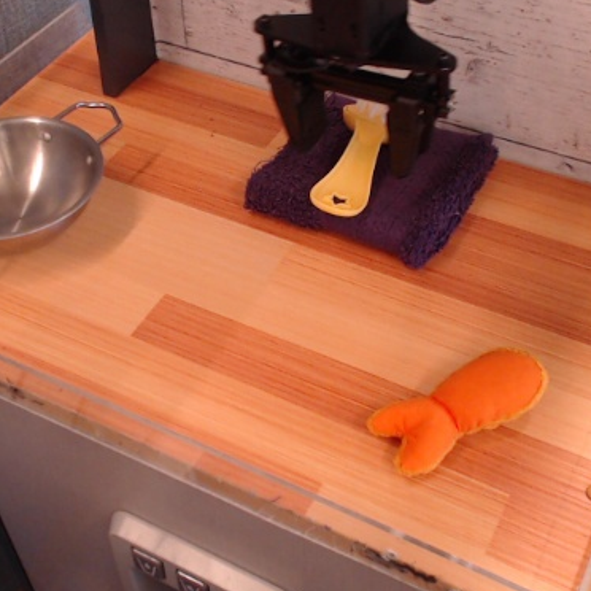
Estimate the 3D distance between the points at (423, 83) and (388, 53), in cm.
2.1
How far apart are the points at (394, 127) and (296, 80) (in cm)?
5.5
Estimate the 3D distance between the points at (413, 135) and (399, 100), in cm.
1.9
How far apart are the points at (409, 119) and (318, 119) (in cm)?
7.2
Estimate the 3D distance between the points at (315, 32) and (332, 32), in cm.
0.9
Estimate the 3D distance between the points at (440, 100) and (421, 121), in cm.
1.4
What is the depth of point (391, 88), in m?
0.451
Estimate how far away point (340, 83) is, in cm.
46.4
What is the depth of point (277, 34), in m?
0.460
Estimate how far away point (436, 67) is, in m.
0.428
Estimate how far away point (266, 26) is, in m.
0.466
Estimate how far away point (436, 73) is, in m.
0.435
